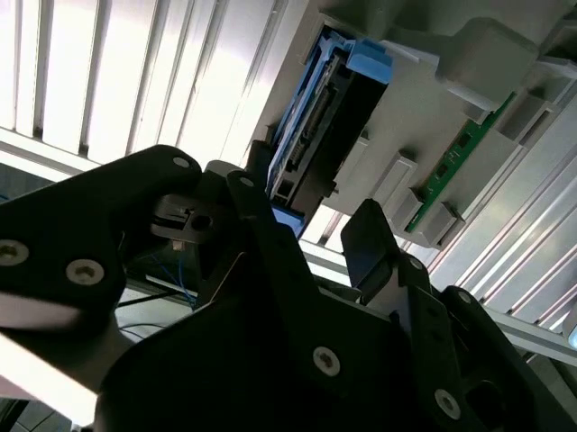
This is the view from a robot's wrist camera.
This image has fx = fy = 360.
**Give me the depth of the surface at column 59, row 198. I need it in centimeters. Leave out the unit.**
7.7

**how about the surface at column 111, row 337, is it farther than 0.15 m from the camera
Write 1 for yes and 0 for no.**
0

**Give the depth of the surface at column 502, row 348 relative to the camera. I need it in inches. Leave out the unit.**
3.9

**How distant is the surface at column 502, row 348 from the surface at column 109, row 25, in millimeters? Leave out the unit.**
314

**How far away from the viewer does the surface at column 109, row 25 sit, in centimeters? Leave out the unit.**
26.7

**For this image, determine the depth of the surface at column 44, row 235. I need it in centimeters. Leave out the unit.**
6.7

